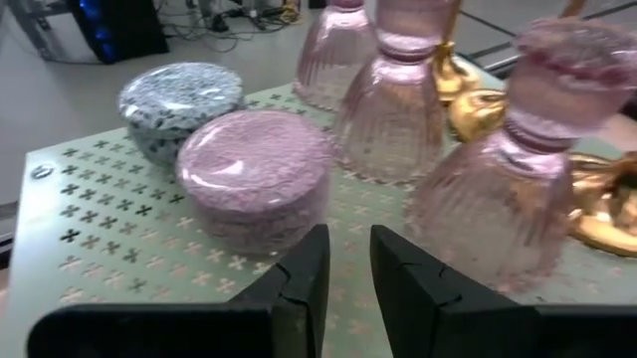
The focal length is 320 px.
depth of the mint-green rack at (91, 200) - 15.9 centimeters
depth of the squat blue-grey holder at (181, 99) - 13.6 centimeters
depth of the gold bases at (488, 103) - 19.8 centimeters
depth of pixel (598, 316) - 3.5 centimeters
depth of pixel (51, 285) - 12.9 centimeters
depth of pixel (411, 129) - 17.0 centimeters
